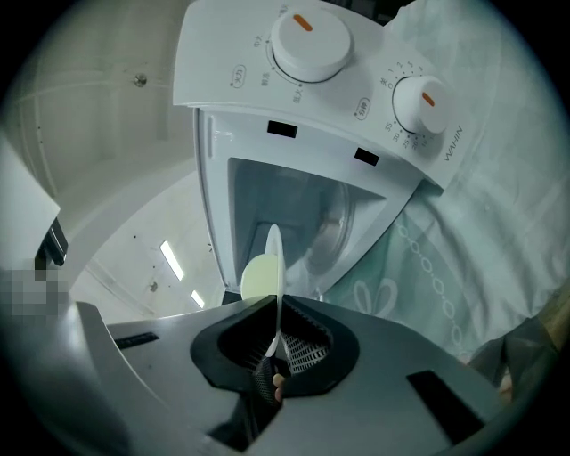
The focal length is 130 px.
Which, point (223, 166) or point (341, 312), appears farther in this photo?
point (223, 166)

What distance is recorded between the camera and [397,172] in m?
0.113

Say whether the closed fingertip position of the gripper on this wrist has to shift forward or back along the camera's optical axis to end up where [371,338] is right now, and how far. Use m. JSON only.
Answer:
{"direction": "back", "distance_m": 0.061}

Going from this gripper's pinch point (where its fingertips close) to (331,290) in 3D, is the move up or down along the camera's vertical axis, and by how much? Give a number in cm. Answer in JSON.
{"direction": "down", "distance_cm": 9.7}

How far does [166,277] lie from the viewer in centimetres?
291.9

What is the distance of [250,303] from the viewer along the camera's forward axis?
86 mm

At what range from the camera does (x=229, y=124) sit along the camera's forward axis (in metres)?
0.092

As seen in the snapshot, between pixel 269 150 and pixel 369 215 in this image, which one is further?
pixel 369 215

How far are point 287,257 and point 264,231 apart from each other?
124 millimetres

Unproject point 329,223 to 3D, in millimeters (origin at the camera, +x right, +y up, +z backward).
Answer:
(96, 11, -283)

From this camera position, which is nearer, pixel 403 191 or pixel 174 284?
pixel 403 191

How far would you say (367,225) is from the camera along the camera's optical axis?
0.176 meters

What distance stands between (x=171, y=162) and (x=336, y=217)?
6.204 feet

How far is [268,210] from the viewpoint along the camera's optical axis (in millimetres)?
454

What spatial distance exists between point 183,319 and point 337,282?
0.982 feet

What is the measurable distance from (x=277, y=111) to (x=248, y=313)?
14.4 centimetres

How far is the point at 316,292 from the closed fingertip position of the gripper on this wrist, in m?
0.248

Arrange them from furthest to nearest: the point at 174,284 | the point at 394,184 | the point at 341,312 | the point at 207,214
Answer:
1. the point at 174,284
2. the point at 207,214
3. the point at 394,184
4. the point at 341,312

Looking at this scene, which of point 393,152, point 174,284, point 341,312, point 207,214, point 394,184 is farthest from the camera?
point 174,284

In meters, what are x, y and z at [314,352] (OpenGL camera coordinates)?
(0.018, -0.075, -0.064)

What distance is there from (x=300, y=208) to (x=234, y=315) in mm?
399

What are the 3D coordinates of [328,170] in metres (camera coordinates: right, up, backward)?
(0.043, 0.057, -0.122)

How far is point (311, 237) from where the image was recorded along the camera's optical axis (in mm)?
373

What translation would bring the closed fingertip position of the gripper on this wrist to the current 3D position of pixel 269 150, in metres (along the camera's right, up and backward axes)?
(-0.007, 0.124, -0.004)

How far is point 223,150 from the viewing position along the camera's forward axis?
108 millimetres

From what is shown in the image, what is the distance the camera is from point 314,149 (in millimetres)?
108

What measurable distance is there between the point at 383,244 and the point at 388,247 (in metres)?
0.011
